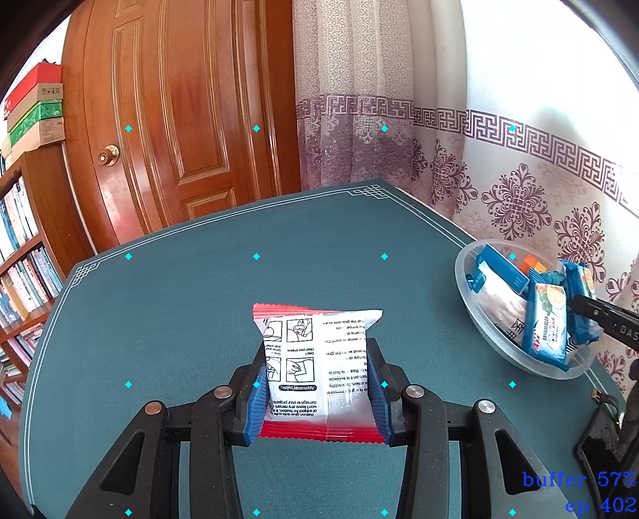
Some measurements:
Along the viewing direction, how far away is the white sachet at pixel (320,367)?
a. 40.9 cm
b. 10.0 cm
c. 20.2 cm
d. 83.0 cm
b.
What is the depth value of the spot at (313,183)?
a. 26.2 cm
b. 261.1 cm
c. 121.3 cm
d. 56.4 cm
d.
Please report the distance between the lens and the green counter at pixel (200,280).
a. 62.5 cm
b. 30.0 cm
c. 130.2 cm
b.
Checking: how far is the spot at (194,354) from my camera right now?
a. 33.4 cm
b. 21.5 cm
b.
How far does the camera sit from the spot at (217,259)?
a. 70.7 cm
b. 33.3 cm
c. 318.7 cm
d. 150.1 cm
b.
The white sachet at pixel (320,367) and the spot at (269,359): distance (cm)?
2.2 cm.
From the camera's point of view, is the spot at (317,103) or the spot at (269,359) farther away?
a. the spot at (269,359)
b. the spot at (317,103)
b.
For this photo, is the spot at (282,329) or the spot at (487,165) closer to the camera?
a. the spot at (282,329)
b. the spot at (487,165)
a.
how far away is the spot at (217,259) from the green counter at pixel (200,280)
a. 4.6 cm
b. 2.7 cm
a.
